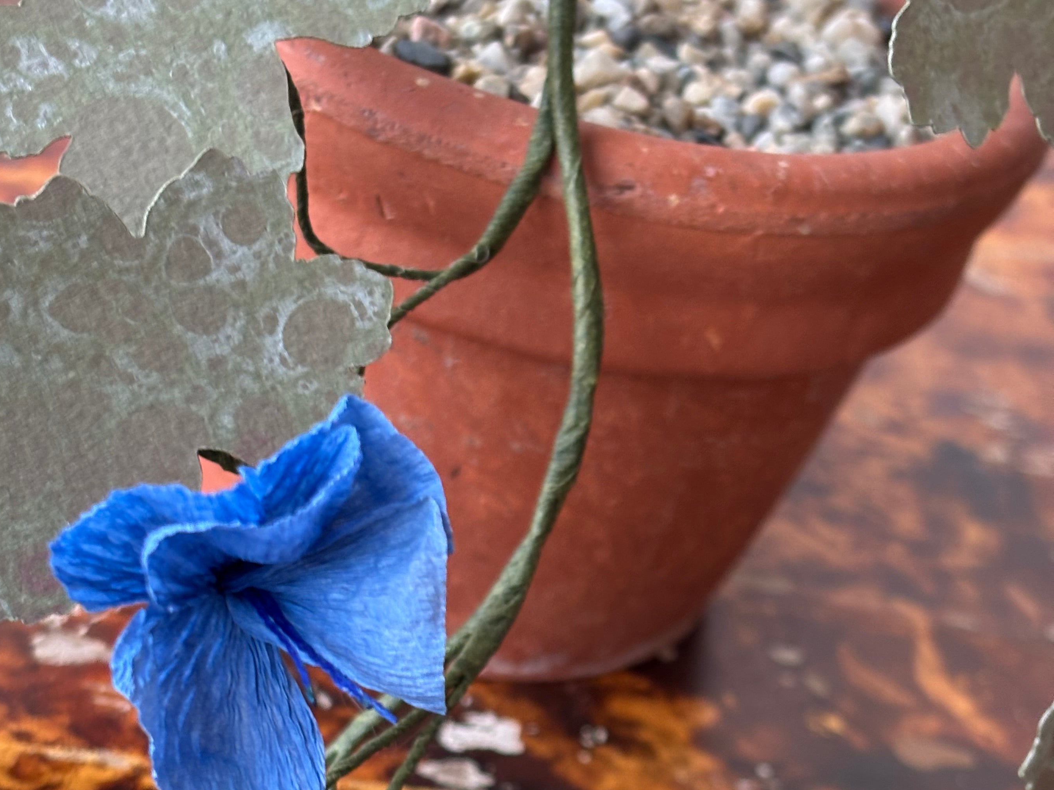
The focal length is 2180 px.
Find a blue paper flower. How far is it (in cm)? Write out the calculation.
Location: (268, 601)
Edges: (151, 761), (403, 437)
Span in pixels = √((403 - 151)² + (761 - 437)²) = 410 px
Physical span ≈ 3.6 cm
Depth = focal length × physical span / span in pixels = 2180 × 3.6 / 410 = 19.1 cm
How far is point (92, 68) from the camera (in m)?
0.23
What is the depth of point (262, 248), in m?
0.22
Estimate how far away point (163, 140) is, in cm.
23.1
